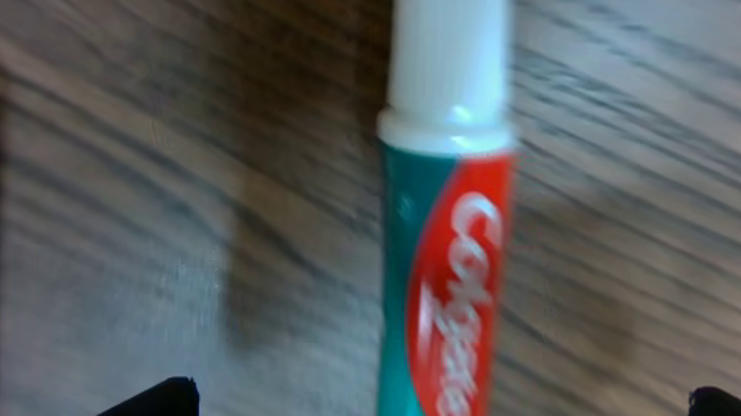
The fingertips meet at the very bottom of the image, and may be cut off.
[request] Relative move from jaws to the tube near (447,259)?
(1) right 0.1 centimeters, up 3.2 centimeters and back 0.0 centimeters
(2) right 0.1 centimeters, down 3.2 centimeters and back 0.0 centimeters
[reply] (1)
